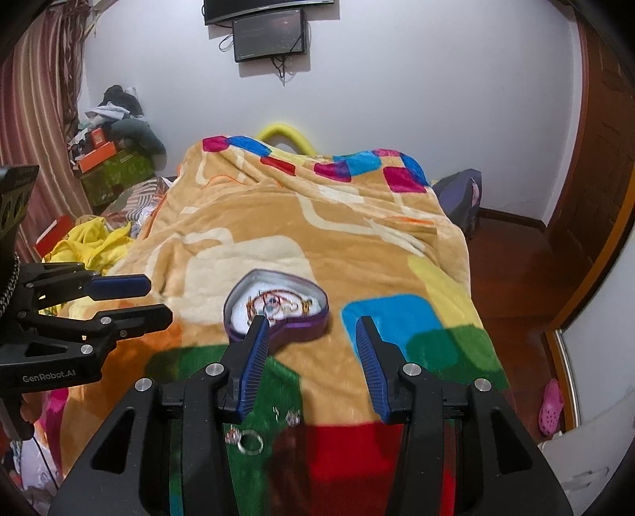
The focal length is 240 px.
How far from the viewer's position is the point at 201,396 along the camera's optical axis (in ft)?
0.202

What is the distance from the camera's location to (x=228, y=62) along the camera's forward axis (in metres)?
1.012

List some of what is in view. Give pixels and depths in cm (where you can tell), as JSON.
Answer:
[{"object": "heart-shaped tin", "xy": [277, 313]}, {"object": "blanket", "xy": [301, 222], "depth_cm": 36.1}, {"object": "ring", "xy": [251, 441]}]

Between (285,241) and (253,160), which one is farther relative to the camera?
(253,160)

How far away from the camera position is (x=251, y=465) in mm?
133

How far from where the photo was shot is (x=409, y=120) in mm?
1127

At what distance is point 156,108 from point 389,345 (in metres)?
1.930

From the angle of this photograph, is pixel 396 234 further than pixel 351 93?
No

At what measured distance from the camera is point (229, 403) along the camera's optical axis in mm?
64

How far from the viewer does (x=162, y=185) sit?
0.923 meters

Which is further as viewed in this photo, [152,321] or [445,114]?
[445,114]

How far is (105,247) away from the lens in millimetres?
465

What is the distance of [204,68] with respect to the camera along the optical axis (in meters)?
1.039

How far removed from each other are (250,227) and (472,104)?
1.461 metres

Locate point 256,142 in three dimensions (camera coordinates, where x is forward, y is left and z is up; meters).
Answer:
(0.747, 0.179, 0.406)

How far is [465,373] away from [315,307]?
167mm

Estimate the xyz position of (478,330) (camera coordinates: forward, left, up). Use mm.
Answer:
(232, -200, -80)

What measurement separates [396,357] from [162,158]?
6.527 ft
